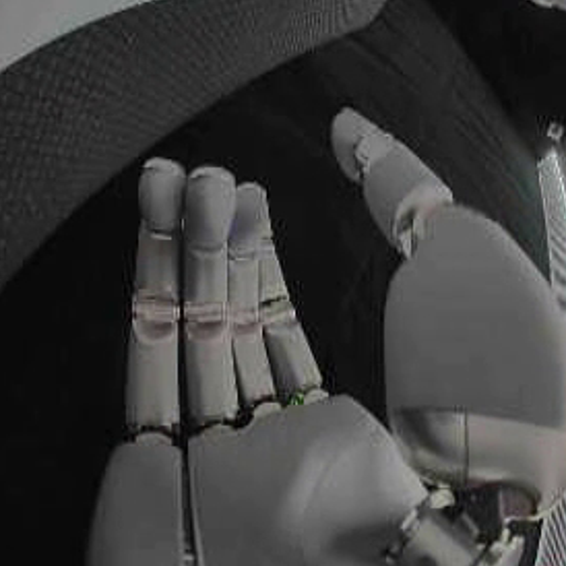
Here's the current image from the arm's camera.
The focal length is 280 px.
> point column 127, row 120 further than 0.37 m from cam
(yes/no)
no
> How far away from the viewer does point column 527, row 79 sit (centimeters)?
178.4
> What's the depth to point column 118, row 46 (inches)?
5.9
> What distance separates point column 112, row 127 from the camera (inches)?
7.9
